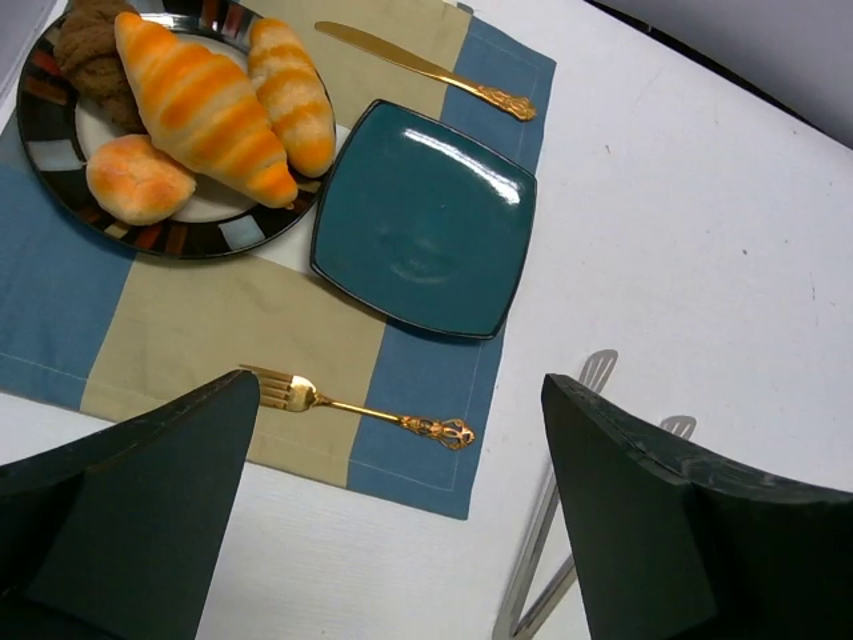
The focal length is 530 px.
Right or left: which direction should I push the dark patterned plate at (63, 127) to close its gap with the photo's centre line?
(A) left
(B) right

(B)

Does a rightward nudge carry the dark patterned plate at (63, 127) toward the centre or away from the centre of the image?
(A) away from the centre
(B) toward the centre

(B)

